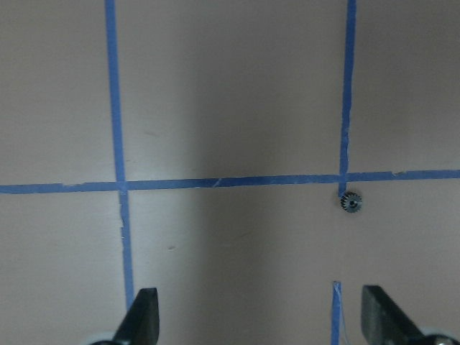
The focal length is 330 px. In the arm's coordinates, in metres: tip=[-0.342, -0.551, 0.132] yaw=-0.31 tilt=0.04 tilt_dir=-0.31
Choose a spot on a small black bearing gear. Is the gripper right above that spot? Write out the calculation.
Small black bearing gear: at (350, 200)
Going straight down, the gripper lands at: (237, 206)
Error right in the picture ~ 0.122 m
Error up in the picture ~ 0.002 m
Picture right, in the arm's axes = (cos(yaw), sin(yaw)) = (cos(-0.31), sin(-0.31)) = (0.952, -0.305)
Picture up, in the arm's axes = (-sin(yaw), cos(yaw)) = (0.305, 0.952)
Move = error right * picture right + error up * picture up = 0.122 * (0.952, -0.305) + 0.002 * (0.305, 0.952) = (0.117, -0.035) m
New position = tip + move = (-0.342, -0.551) + (0.117, -0.035) = (-0.225, -0.586) m
Distance to move = sqrt(0.117**2 + (-0.035)**2) = 0.122 m
Lined up (within 0.02 m)? 0.122 >= 0.02, so no
